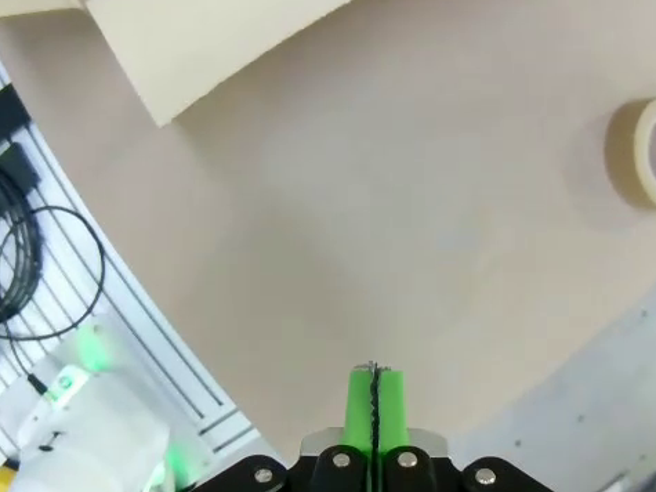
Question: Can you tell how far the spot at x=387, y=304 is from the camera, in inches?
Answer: 17.0 inches.

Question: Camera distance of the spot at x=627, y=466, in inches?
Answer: 59.6 inches.

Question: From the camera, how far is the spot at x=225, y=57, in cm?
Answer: 25.7 centimetres.

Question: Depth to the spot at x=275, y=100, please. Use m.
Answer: 0.401 metres.

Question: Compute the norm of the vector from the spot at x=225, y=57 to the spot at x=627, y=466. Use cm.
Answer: 195.5 centimetres.

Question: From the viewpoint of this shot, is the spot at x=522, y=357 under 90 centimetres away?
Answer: Yep.

